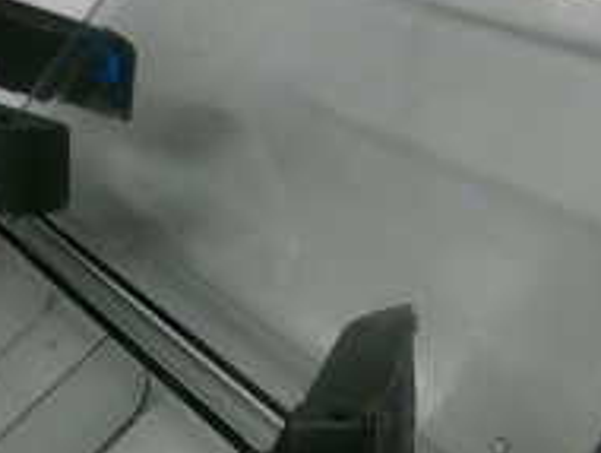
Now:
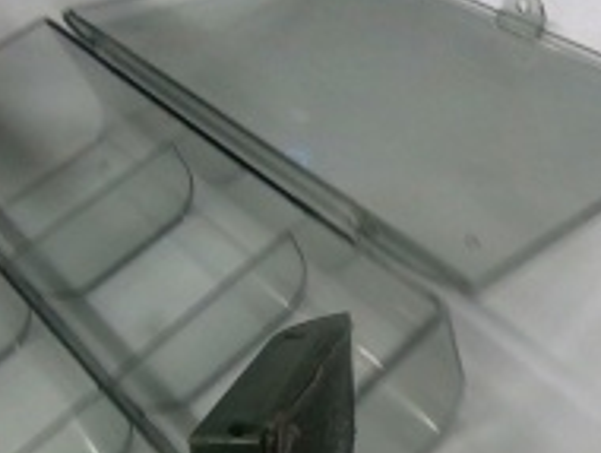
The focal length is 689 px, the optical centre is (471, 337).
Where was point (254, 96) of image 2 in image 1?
[225, 237]
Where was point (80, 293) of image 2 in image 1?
out of view
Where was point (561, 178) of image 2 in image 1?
out of view
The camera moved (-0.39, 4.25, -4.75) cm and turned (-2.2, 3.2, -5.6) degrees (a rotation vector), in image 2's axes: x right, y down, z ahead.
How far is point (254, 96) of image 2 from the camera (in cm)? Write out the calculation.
In image 1: (225, 237)
Lens distortion: small
Corrected for the turn = (225, 237) rotated by (2.2, -3.2, 5.6) degrees = (191, 181)
Disparity in y = 181 - 96 = 85 px
Pixels from centre = 181 - 337 = -156 px
Depth = (focal length × move down - pixels from centre × move ahead) / disparity = (689 × 4.25 - (-156) × (-4.75)) / 85 = (2928.25 - 741) / 85 = 2187.25 / 85 = 25.7 cm
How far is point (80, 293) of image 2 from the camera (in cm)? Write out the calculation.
In image 1: out of view, so can't triangulate
Depth ≈ 21.1 cm
